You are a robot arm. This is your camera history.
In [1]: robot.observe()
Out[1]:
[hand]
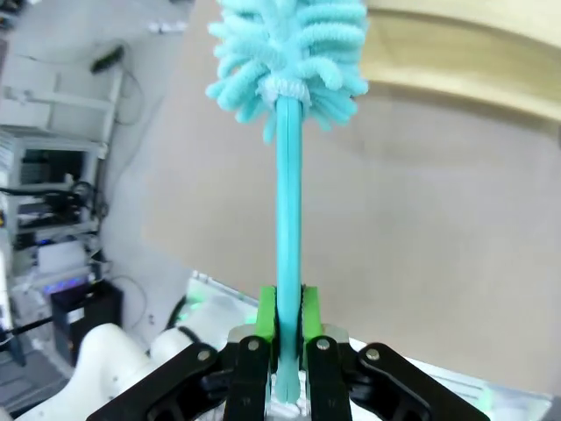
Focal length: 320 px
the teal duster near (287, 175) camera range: 0.13 metres
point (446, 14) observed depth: 0.30 metres
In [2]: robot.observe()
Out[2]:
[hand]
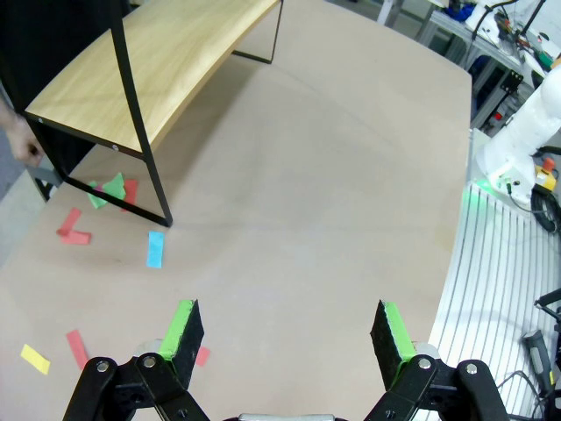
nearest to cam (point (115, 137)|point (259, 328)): point (115, 137)
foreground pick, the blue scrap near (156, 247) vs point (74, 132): point (74, 132)
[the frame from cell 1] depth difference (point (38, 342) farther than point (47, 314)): 0.50 metres
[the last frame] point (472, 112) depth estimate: 1.82 metres
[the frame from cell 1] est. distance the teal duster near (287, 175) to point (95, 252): 2.32 metres
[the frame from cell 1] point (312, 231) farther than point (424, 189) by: 0.07 metres
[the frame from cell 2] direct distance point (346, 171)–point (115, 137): 0.35 metres
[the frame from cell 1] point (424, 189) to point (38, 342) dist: 4.10 metres
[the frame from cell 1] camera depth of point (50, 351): 2.61 metres
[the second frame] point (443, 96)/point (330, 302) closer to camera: point (330, 302)
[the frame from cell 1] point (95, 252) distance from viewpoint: 1.99 metres
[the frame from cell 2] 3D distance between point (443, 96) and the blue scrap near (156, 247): 0.70 metres
